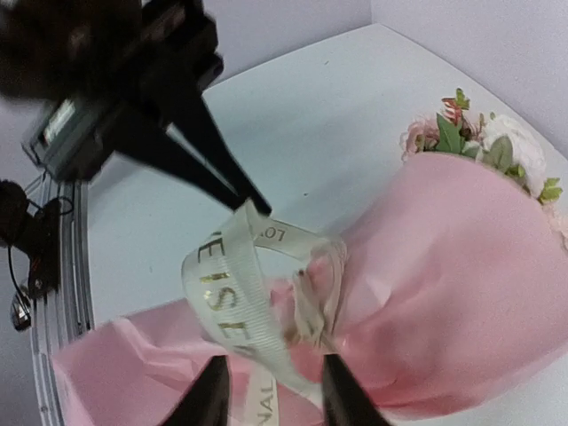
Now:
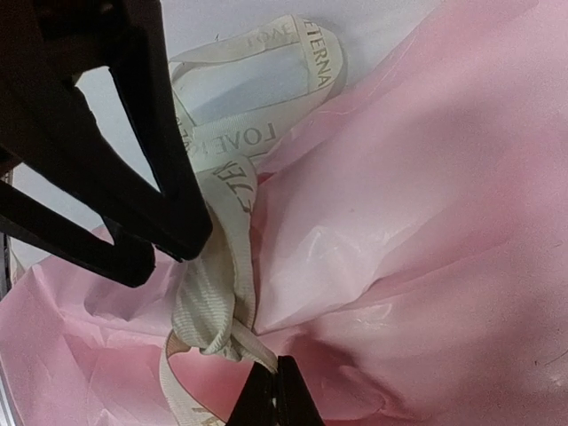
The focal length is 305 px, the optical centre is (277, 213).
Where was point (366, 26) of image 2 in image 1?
[352, 198]
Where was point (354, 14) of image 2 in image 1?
[344, 189]
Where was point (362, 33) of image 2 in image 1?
[349, 204]
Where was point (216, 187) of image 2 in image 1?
moved
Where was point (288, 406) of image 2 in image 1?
on the gripper
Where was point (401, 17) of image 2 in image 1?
[373, 189]
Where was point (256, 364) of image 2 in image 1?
on the gripper
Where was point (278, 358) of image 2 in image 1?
on the gripper
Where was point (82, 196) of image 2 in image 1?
on the gripper
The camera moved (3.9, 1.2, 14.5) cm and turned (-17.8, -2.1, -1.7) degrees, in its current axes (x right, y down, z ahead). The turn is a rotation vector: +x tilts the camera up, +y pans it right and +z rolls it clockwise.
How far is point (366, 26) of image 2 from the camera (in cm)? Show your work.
Same point in image 1: (352, 198)
Lens distortion: too large to triangulate
Estimated depth ≈ 18.3 cm
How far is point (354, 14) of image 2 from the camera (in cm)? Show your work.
Same point in image 1: (344, 189)
Lens distortion: too large to triangulate
Estimated depth ≈ 18.8 cm
